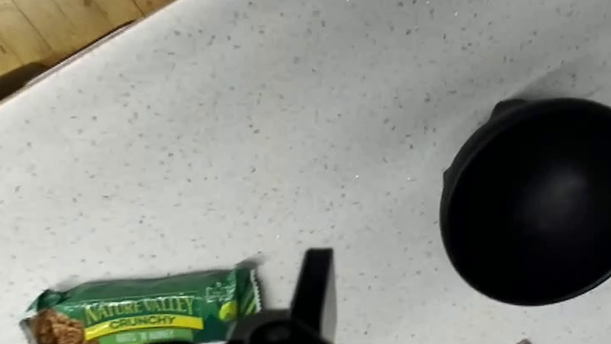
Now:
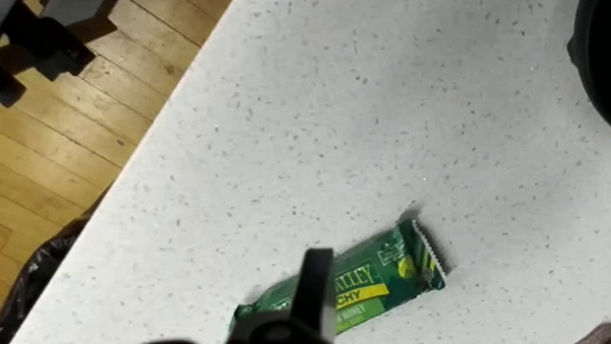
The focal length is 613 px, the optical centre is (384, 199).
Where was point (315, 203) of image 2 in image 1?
[165, 221]
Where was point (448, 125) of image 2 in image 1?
[317, 198]
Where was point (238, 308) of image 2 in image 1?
[46, 291]
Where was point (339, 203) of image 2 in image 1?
[188, 229]
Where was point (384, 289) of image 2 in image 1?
[199, 324]
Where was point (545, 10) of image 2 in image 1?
[436, 135]
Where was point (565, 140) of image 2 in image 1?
[414, 248]
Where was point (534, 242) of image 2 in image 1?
[355, 326]
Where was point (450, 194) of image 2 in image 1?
[296, 258]
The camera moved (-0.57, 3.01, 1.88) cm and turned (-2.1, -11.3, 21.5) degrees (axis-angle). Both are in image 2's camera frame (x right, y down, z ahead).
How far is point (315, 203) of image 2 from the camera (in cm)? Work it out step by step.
In image 1: (165, 221)
Lens distortion: small
Corrected for the turn = (165, 221) rotated by (2.1, 11.3, -21.5) degrees = (309, 252)
Parallax in y = 252 − 203 = 49 px
Pixels from centre = 252 − 199 = 53 px
Depth = (focal length × move down − pixels from centre × move ahead) / parallax = (613 × 3.01 − 53 × 1.88) / 49 = (1845.13 − 99.64) / 49 = 1745.49 / 49 = 35.6 cm
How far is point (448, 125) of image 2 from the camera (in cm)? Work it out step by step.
In image 1: (317, 198)
Lens distortion: small
Corrected for the turn = (317, 198) rotated by (2.1, 11.3, -21.5) degrees = (436, 178)
Parallax in y = 178 − 125 = 53 px
Pixels from centre = 178 − 199 = -21 px
Depth = (focal length × move down − pixels from centre × move ahead) / parallax = (613 × 3.01 − (-21) × 1.88) / 53 = (1845.13 − (-39.48)) / 53 = 1884.61 / 53 = 35.6 cm
